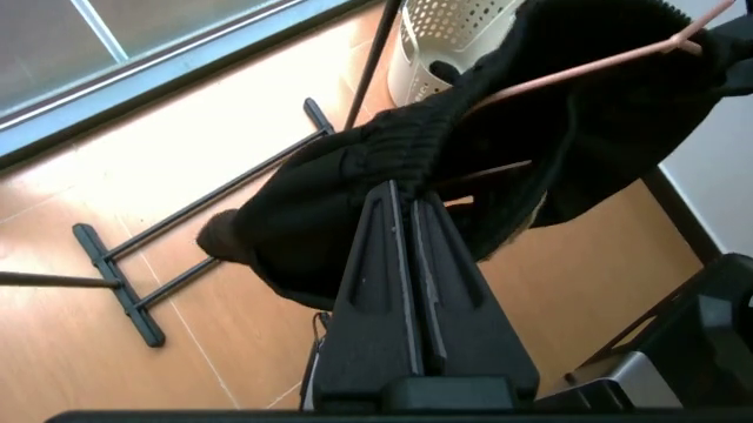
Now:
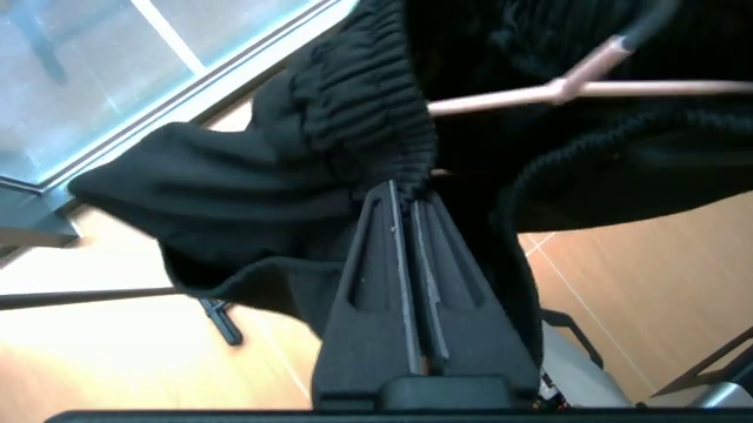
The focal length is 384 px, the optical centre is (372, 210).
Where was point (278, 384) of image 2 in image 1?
[202, 390]
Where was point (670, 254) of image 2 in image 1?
[573, 272]
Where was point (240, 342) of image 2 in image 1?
[162, 344]
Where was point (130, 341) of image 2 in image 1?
[22, 341]
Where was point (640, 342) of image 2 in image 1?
[548, 348]
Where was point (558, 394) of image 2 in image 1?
hidden
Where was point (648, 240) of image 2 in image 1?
[558, 259]
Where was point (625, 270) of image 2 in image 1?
[538, 285]
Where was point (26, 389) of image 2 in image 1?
out of view
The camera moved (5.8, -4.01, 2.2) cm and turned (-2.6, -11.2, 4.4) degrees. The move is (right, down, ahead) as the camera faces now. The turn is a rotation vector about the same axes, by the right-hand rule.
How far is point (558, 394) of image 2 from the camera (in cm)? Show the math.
Same point in image 1: hidden, so can't triangulate
Depth ≈ 82.3 cm
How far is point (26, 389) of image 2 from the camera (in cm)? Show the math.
Same point in image 1: out of view, so can't triangulate
Depth ≈ 114.9 cm
